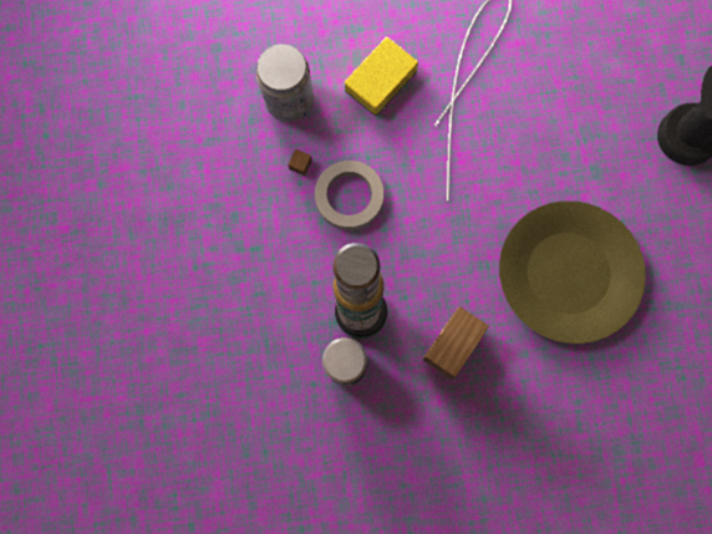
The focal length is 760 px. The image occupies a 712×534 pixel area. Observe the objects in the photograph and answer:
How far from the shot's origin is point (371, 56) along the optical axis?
1.300 m

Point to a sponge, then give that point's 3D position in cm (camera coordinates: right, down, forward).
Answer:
(381,76), at (4.3, -32.4, 129.3)

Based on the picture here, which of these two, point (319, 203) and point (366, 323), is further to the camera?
point (319, 203)

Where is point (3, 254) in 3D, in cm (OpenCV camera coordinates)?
(-59.9, -2.1, 128.3)

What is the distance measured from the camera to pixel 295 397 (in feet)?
4.045

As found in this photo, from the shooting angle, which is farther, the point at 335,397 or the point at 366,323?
the point at 335,397

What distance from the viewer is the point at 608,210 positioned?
128.3 centimetres

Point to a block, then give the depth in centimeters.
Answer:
[300,162], 127.8 centimeters

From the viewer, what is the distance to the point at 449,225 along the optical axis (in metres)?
1.282

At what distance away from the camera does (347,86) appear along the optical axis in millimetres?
1294

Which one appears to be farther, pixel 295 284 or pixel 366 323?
pixel 295 284

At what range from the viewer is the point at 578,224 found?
1.270 metres

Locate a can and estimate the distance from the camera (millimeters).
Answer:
[356, 273], 850 millimeters

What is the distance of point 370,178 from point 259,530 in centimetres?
59.2

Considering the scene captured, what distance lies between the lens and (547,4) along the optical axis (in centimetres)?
135.4

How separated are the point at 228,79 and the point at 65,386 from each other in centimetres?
59.1

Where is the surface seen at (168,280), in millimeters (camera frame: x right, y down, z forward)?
(-313, 23, 1271)

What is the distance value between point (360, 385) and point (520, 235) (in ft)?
1.180

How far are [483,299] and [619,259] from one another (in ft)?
0.758

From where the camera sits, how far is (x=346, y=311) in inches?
40.16
